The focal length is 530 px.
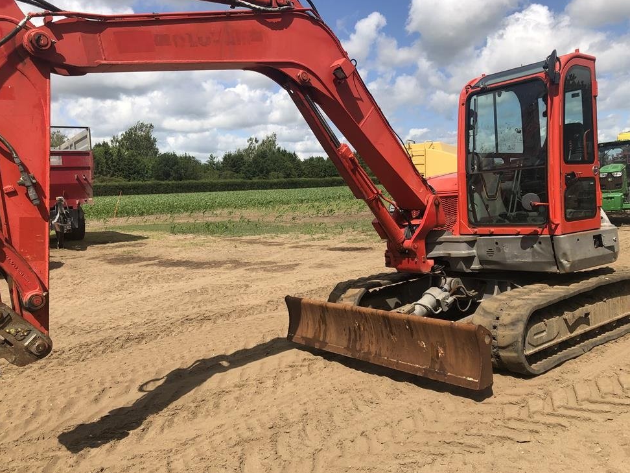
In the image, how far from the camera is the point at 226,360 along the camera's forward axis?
5675mm

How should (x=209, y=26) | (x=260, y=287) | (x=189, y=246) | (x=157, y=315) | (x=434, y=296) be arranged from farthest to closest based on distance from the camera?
(x=189, y=246), (x=260, y=287), (x=157, y=315), (x=434, y=296), (x=209, y=26)

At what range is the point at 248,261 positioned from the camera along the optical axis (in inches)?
475

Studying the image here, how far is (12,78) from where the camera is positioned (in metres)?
3.58

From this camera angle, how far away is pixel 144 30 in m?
4.00

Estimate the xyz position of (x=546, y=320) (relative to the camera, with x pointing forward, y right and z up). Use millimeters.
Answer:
(5077, 2192, -793)

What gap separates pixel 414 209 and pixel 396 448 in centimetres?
276

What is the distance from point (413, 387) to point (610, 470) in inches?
67.5

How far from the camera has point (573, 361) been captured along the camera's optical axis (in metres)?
5.26

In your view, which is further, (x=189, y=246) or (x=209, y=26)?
(x=189, y=246)

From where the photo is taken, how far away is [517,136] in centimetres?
542

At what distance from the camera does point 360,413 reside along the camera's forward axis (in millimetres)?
4299

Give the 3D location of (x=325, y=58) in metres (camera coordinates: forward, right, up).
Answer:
(4.91, 0.10, 1.64)

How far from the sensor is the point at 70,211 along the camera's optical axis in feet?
50.2

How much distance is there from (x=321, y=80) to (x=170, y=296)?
5180 millimetres

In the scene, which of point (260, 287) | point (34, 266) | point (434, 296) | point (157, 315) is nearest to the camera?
point (34, 266)

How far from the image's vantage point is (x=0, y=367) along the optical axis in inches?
218

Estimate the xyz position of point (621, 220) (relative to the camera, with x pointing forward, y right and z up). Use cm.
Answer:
(1737, 996, 53)

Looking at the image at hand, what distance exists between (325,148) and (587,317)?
3.25m

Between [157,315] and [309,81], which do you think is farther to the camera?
[157,315]

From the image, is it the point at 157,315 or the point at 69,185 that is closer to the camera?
the point at 157,315

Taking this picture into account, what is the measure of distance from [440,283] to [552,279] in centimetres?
116

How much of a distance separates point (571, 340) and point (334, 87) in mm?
3591
